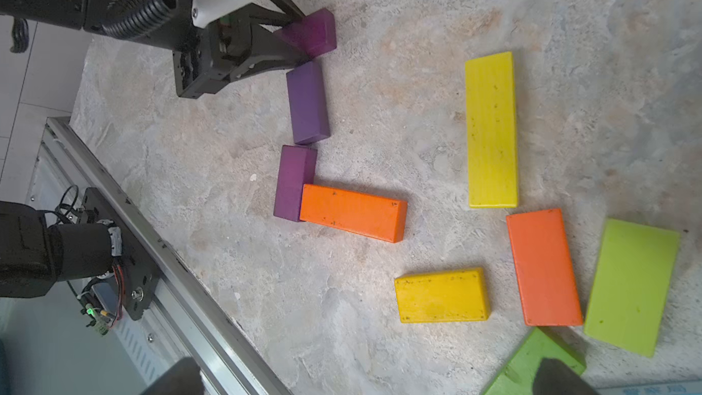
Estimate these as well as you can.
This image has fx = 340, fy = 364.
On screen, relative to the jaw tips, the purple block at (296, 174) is higher.
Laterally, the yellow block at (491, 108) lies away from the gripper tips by 0.077 metres right.
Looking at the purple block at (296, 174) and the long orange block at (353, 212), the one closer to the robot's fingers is the long orange block.
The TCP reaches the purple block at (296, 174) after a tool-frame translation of 0.064 metres left, 0.041 metres down and 0.202 metres forward.
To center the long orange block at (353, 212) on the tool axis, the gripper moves 0.013 metres left and 0.052 metres down.
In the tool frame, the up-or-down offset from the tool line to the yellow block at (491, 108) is 0.028 metres up.
